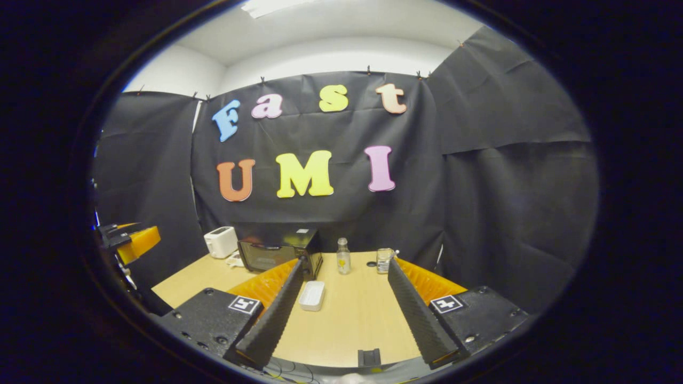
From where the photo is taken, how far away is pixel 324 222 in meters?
1.01

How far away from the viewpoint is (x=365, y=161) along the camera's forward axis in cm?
96.3

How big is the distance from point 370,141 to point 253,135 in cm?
76.9

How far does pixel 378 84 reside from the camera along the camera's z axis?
92.4 cm

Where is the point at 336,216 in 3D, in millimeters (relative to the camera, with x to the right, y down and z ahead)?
(-29, 130, 999)

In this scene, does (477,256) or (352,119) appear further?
(352,119)

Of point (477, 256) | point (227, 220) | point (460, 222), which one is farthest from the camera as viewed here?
point (227, 220)

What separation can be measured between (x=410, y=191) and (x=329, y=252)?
65.6 cm

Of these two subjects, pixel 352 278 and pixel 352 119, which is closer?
pixel 352 278

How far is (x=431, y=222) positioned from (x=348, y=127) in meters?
0.85

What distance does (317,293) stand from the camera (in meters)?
0.50

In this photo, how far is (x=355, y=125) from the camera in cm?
96.2

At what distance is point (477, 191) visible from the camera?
0.64 m

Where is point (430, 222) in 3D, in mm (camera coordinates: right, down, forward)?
(554, 183, 956)

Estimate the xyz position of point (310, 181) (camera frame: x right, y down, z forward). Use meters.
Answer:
(-0.185, -0.107, 1.001)

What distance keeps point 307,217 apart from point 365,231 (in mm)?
367

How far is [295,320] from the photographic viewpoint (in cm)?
38.2

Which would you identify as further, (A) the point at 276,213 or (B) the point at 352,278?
(A) the point at 276,213

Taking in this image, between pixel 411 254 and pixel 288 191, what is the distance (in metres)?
0.90

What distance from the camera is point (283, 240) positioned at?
2.229 ft

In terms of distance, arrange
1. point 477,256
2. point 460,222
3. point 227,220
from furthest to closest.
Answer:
point 227,220 > point 460,222 > point 477,256

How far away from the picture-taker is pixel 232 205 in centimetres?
94.0

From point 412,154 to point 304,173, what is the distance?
67.5 cm
